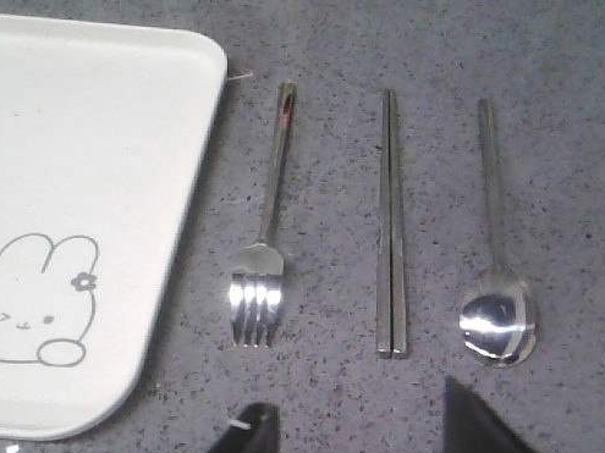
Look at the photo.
If the shiny metal handle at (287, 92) slid straight away from the gripper, which way would it move across this image, left or right?
A) left
B) right
Answer: A
Which half of a mirrored copy of this photo contains the grey rabbit drawing, left or right?
A) right
B) left
Answer: A
If the two objects switched spots, which would shift left in the camera's view, the shiny metal handle or the grey rabbit drawing?
A) the grey rabbit drawing
B) the shiny metal handle
Answer: B
